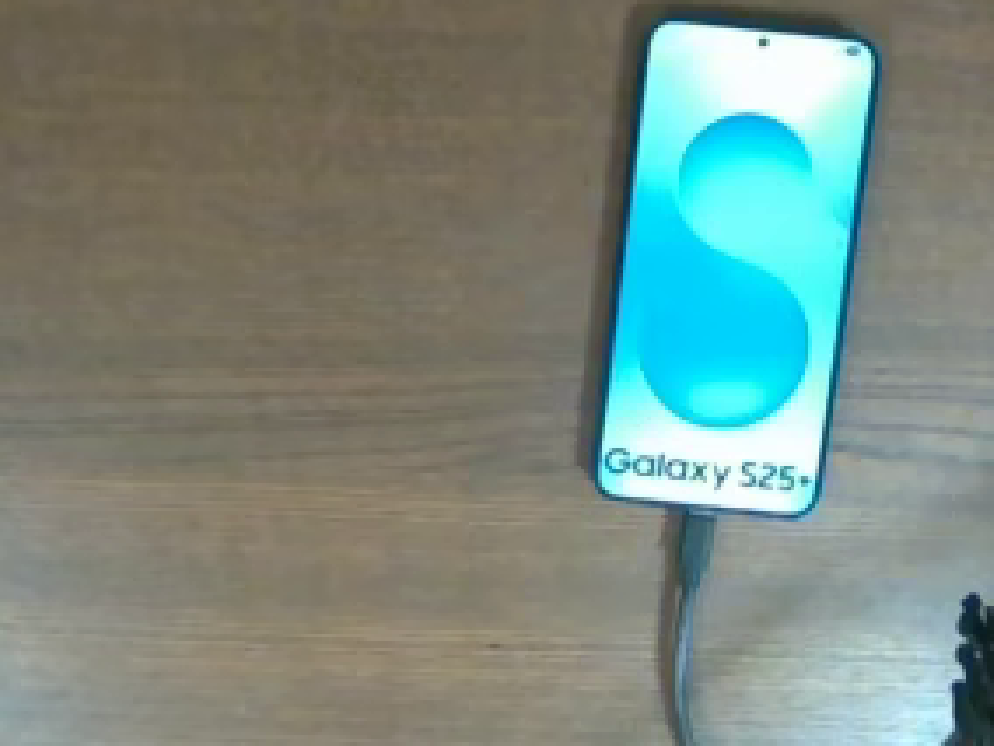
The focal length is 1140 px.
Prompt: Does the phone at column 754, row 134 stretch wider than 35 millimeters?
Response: yes

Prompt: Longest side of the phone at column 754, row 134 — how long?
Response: 159 millimeters

